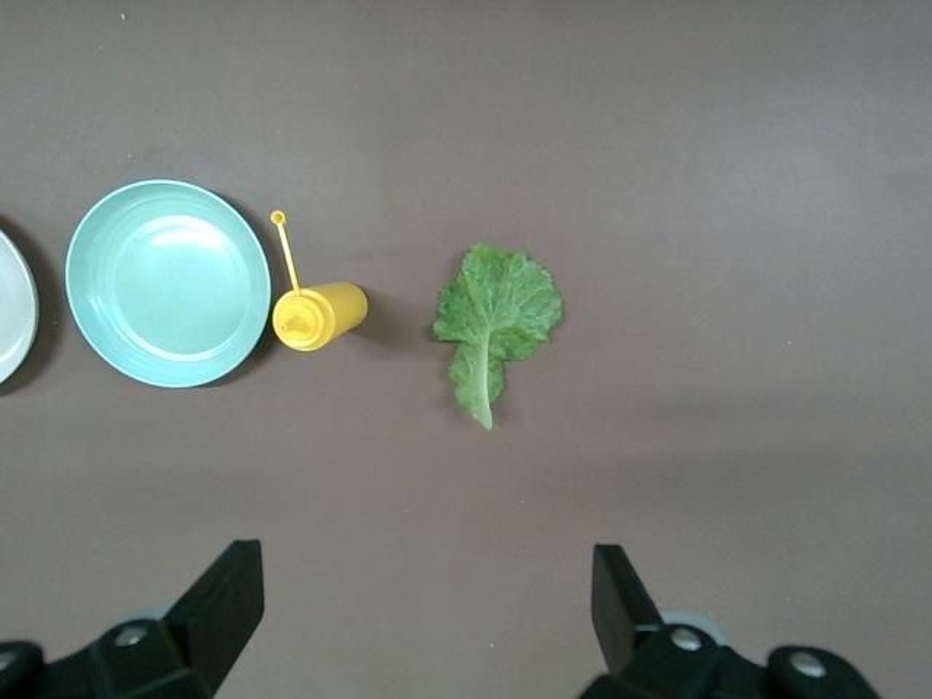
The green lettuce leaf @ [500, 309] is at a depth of 54.4 cm.
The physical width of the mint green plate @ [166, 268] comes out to 19.7 cm.
